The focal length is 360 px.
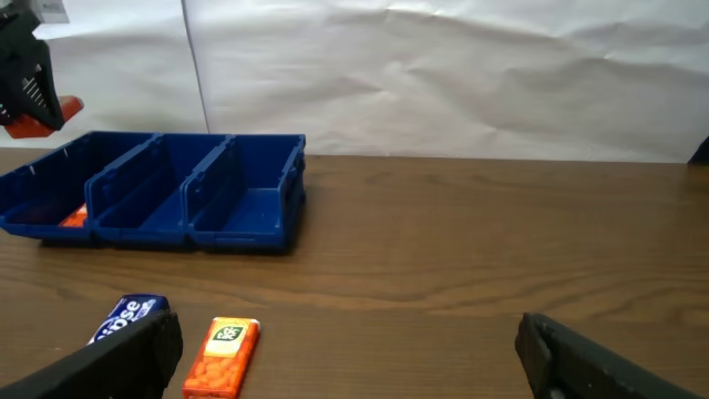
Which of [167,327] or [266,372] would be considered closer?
[167,327]

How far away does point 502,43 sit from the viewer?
1.690 feet

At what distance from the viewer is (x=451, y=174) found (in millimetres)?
558

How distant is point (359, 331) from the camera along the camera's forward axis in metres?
0.30

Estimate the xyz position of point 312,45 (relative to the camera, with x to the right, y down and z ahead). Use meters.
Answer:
(-0.058, -0.230, 0.531)

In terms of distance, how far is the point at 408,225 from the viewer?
43.8cm

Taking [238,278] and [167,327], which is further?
[238,278]

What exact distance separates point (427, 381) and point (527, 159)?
1.511ft

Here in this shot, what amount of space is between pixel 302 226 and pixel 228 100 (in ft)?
0.91

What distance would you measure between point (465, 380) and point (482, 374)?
0.048ft

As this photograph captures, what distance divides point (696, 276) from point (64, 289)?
0.62 metres

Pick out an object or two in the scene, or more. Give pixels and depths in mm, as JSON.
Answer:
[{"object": "white sheet", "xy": [444, 77], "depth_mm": 543}, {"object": "tray", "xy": [249, 222], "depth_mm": 436}]

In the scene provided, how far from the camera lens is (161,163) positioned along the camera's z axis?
47.0 centimetres

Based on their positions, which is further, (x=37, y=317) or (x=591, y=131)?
(x=591, y=131)

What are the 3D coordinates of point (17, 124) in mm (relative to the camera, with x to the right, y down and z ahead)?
(-317, -74, 340)

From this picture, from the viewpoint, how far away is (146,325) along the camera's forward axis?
84mm

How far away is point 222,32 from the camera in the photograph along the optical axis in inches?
20.85

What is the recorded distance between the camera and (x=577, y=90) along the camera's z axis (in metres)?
0.54
